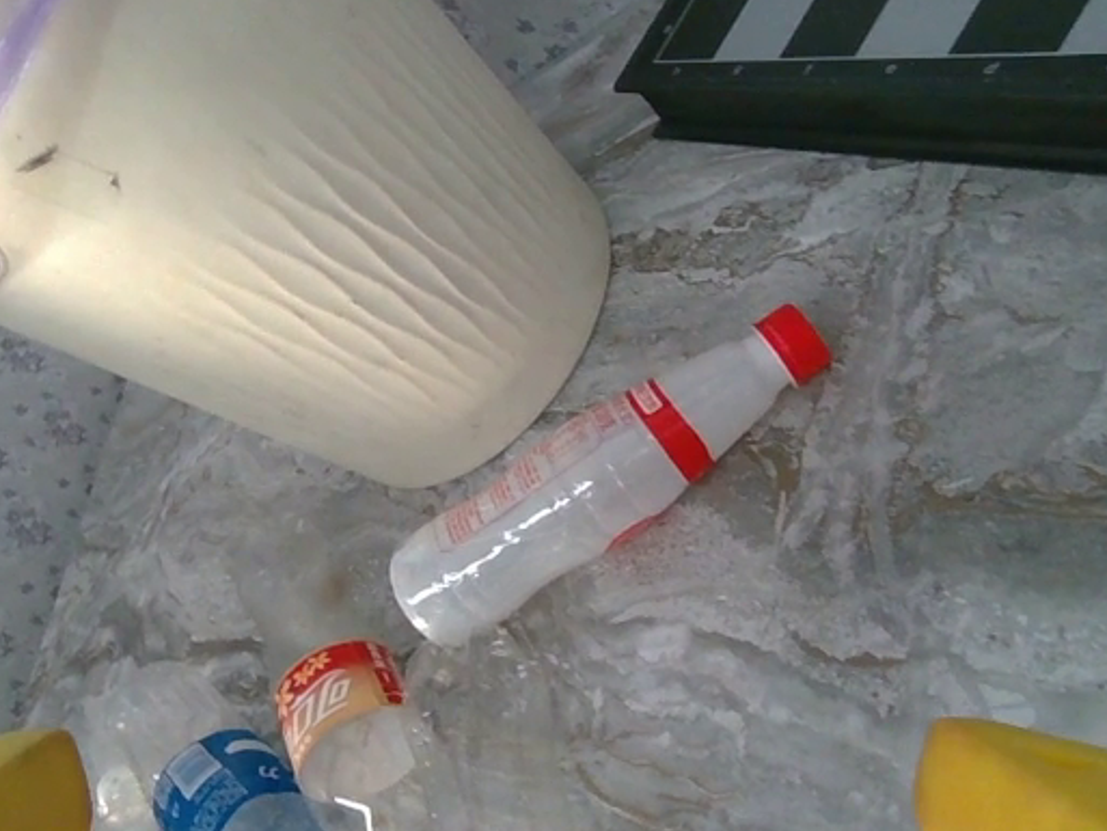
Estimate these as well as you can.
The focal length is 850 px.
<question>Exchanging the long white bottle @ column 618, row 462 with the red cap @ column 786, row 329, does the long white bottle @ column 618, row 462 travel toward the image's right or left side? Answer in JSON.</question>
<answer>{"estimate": "right"}</answer>
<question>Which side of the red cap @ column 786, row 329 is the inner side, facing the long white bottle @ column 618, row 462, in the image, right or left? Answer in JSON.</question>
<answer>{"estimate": "left"}</answer>
